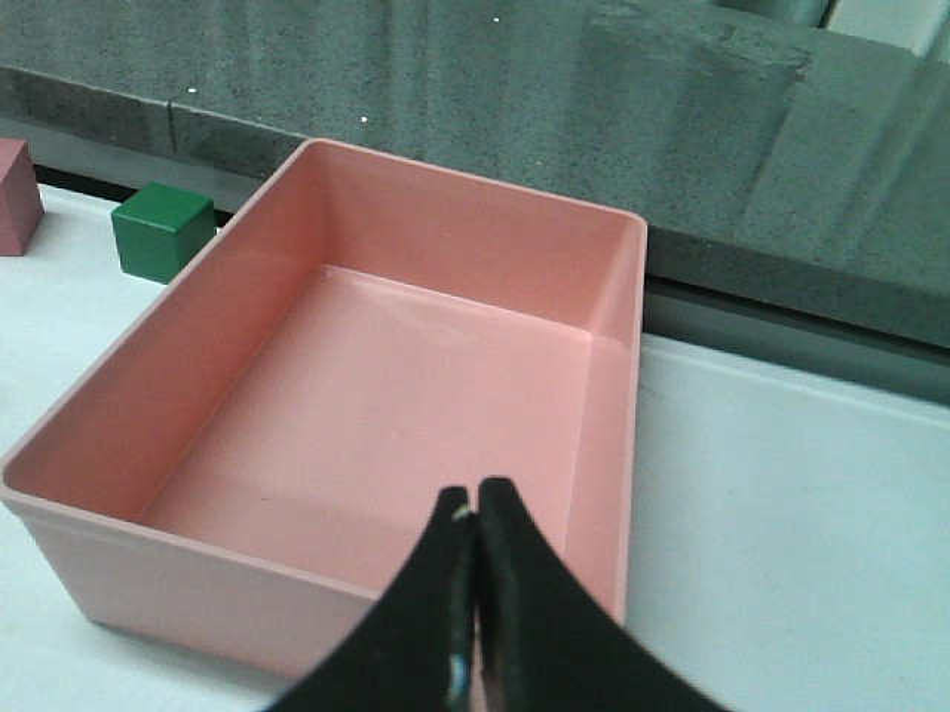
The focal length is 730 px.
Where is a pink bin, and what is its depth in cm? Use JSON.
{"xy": [403, 402], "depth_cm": 46.6}
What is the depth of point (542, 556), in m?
0.088
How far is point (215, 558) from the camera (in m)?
0.263
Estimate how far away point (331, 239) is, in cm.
54.8
